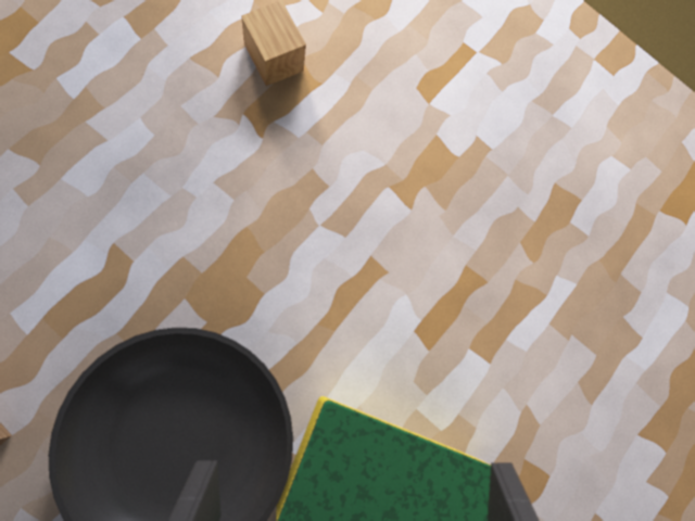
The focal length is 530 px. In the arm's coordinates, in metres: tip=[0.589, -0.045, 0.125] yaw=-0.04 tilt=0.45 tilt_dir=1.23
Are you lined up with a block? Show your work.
Block: at (274, 42)
Where the gripper would land: (317, 431)
Offset right in the picture ≈ -0.026 m
Offset up in the picture ≈ 0.199 m
Picture right, in the arm's axes = (cos(yaw), sin(yaw)) = (cos(-0.04), sin(-0.04)) = (0.999, -0.040)
Picture up, in the arm's axes = (-sin(yaw), cos(yaw)) = (0.040, 0.999)
Move = offset right * picture right + offset up * picture up = -0.026 * (0.999, -0.040) + 0.199 * (0.040, 0.999) = (-0.018, 0.200) m
New position = tip + move = (0.589, -0.045) + (-0.018, 0.200) = (0.571, 0.155) m
Length of the move = sqrt((-0.018)^2 + 0.200^2) = 0.201 m
Lined up (within 0.02 m)? 0.201 >= 0.02, so no
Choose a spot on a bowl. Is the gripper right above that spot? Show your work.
Bowl: at (168, 426)
Where the gripper would land: (317, 431)
Offset right in the picture ≈ -0.071 m
Offset up in the picture ≈ -0.001 m
Picture right, in the arm's axes = (cos(yaw), sin(yaw)) = (cos(-0.04), sin(-0.04)) = (0.999, -0.040)
Picture up, in the arm's axes = (-sin(yaw), cos(yaw)) = (0.040, 0.999)
Move = offset right * picture right + offset up * picture up = -0.071 * (0.999, -0.040) + (-0.001) * (0.040, 0.999) = (-0.071, 0.002) m
New position = tip + move = (0.589, -0.045) + (-0.071, 0.002) = (0.518, -0.043) m
Length of the move = sqrt((-0.071)^2 + 0.002^2) = 0.071 m
Lined up (within 0.02 m)? 0.071 >= 0.02, so no
